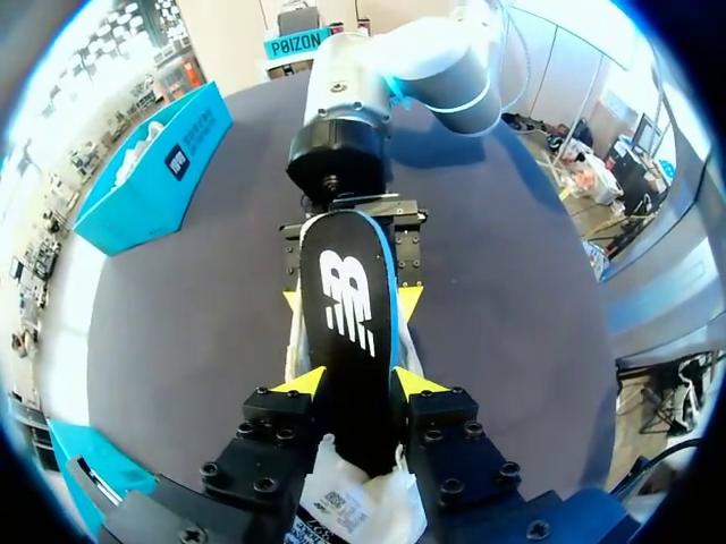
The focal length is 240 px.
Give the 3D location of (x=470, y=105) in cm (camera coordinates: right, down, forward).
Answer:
(12.5, -19.8, 20.2)

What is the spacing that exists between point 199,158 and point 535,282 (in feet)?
1.952

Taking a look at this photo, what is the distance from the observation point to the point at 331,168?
14.9cm

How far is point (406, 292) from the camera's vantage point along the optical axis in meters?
0.185

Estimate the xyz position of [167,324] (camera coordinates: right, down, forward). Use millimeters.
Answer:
(-270, 66, 249)

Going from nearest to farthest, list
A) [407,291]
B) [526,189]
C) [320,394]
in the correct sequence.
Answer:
[320,394] < [407,291] < [526,189]

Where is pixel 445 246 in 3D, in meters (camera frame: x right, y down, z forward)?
(0.096, -0.036, 0.261)

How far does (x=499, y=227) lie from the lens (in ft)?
0.872

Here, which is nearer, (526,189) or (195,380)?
(195,380)

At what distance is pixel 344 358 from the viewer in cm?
12.0

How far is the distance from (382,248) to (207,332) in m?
0.243

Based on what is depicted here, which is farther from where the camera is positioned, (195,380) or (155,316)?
(155,316)

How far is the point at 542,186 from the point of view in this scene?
0.958 feet

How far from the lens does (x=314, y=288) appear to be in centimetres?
13.5

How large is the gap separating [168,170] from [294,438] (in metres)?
0.430

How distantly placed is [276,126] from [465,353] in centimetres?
52.1

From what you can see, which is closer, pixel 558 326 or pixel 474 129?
pixel 558 326

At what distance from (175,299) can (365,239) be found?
0.992 ft

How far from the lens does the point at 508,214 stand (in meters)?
0.273

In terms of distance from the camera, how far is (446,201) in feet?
0.942

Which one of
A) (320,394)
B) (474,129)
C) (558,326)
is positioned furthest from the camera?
(474,129)

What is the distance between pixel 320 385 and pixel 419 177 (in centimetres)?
29.8

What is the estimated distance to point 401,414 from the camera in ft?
0.289
